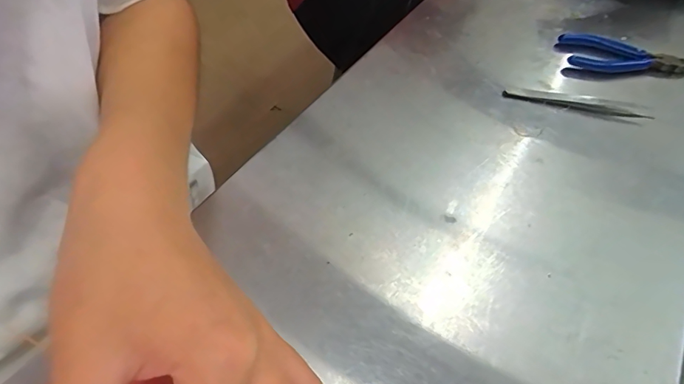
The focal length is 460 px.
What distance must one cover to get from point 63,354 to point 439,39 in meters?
0.401

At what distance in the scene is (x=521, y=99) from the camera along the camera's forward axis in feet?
1.321

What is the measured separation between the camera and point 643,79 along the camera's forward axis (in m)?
0.434

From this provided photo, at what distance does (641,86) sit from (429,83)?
197 mm

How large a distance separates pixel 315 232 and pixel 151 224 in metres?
0.141

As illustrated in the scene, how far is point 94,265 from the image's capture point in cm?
17.1

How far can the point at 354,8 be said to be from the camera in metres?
0.705

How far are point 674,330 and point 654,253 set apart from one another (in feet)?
0.198

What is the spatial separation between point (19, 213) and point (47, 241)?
0.081ft

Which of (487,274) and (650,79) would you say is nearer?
(487,274)

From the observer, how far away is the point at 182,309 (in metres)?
0.170

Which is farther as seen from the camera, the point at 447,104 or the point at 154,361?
the point at 447,104

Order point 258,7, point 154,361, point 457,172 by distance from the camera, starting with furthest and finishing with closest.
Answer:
1. point 258,7
2. point 457,172
3. point 154,361

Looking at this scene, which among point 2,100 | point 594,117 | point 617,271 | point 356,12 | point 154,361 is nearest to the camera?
point 154,361

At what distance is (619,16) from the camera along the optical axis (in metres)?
0.503

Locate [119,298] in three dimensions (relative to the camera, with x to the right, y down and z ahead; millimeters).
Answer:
(-81, 39, 167)

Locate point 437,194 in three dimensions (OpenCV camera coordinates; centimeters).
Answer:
(6.9, 0.2, 33.2)

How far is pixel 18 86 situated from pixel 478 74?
0.354m

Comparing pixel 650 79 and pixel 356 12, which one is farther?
pixel 356 12

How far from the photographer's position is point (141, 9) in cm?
29.9

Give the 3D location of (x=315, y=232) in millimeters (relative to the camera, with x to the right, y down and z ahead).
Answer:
(-18, 28, 315)

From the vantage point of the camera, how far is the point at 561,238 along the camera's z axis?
1.033ft

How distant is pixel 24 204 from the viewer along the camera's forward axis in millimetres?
303
